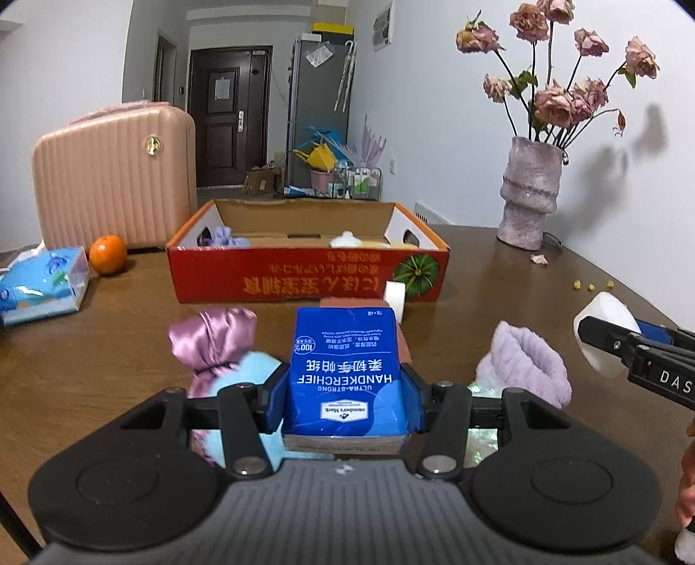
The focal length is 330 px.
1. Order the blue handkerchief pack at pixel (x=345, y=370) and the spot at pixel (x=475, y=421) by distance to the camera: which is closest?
spot at pixel (x=475, y=421)
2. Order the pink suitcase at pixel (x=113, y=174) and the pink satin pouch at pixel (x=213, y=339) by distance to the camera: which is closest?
pink satin pouch
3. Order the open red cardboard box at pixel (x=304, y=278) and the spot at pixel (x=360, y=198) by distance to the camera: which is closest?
open red cardboard box at pixel (x=304, y=278)
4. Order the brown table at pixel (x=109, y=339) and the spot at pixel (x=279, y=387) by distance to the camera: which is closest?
spot at pixel (x=279, y=387)
